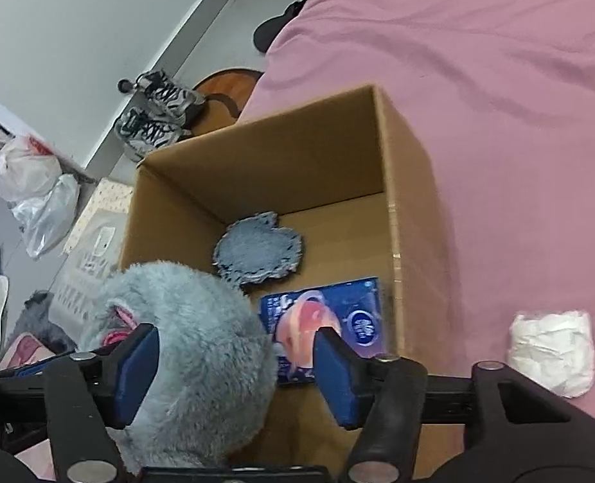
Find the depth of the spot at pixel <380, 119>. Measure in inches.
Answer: Roughly 8.2 inches.
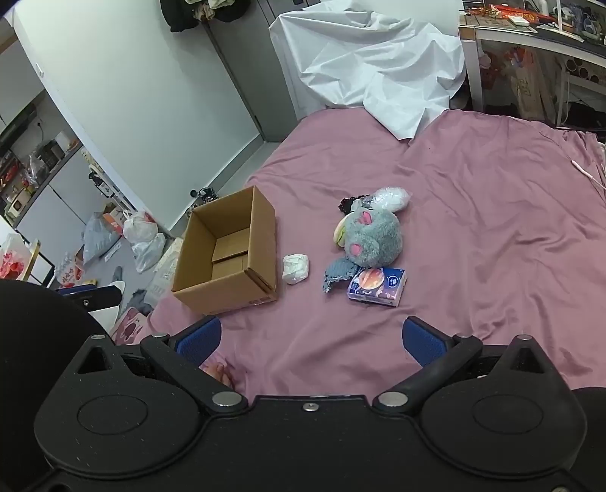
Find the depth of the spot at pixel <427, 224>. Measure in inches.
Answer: Roughly 16.7 inches.
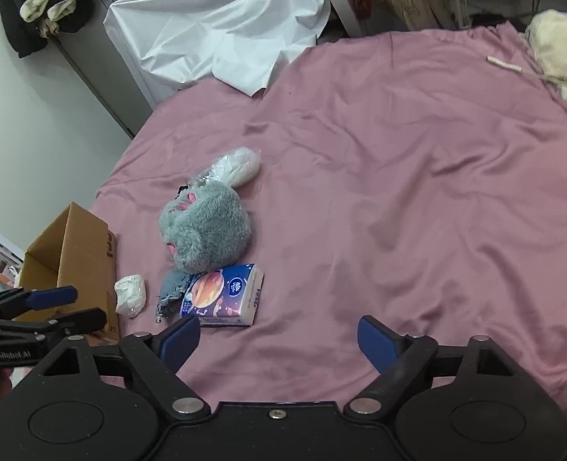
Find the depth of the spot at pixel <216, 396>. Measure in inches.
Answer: Roughly 8.5 inches.
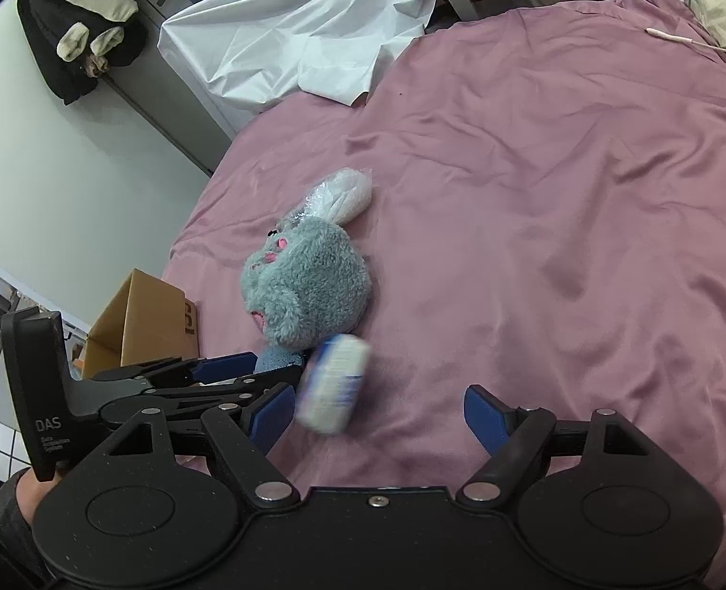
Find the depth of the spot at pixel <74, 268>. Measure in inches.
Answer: Roughly 41.6 inches.
